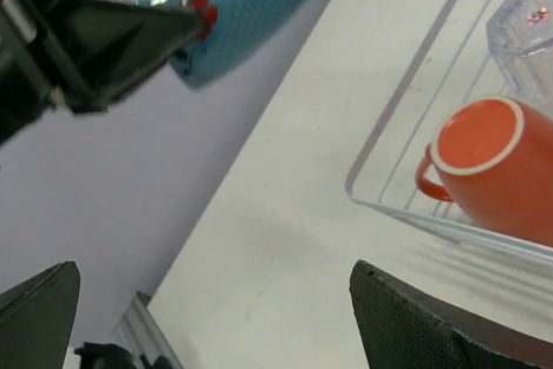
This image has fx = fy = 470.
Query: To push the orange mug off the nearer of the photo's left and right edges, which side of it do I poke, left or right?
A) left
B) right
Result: A
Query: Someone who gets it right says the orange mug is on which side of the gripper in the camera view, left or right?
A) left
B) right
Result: B
